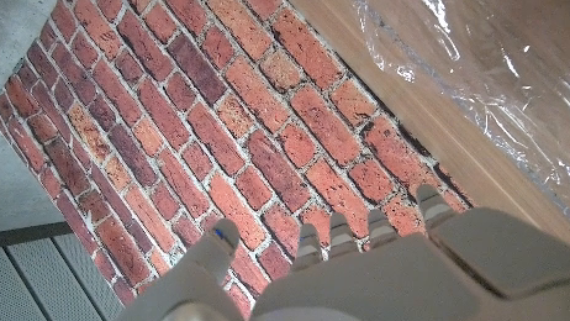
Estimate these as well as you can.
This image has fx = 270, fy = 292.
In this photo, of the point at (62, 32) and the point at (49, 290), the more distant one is the point at (49, 290).
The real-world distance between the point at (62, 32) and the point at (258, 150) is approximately 64.3 cm.
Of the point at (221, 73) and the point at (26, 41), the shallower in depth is the point at (221, 73).
